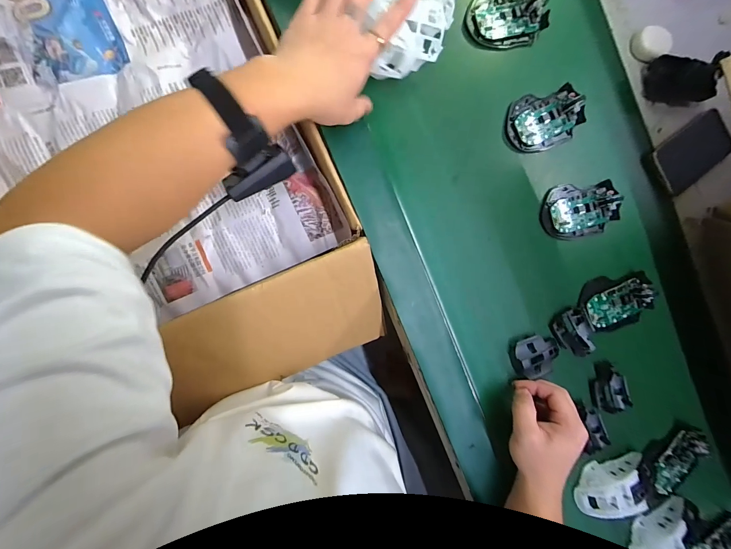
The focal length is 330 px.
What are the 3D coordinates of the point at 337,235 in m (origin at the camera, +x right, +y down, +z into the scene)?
(-0.036, -0.049, 0.410)

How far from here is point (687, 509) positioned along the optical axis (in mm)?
444

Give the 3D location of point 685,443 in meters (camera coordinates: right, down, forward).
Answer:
(0.438, 0.231, 0.448)

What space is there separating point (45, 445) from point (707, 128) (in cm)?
78.2

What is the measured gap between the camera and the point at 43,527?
12.6cm

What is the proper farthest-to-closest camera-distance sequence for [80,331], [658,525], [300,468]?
[658,525] > [300,468] > [80,331]

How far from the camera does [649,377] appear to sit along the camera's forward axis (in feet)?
1.518

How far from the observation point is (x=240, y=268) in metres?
0.390

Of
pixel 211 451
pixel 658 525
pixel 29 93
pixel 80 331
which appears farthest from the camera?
pixel 658 525

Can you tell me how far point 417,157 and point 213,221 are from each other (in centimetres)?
26.0

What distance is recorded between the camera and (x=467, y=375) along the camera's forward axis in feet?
1.362

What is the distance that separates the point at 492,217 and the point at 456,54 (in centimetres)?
21.6

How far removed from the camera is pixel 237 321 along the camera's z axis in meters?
0.352

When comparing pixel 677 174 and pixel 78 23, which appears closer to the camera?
pixel 78 23

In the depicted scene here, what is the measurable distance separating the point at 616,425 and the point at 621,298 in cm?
17.0

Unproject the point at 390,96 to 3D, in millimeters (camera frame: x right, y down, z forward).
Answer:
(31, -218, 402)

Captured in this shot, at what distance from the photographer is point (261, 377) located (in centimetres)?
43.3

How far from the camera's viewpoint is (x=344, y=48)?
305 millimetres

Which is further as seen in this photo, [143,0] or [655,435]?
[655,435]

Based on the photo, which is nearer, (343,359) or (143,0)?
(143,0)

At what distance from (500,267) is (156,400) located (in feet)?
1.289

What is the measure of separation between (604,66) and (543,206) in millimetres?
233

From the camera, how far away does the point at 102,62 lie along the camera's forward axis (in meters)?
0.371
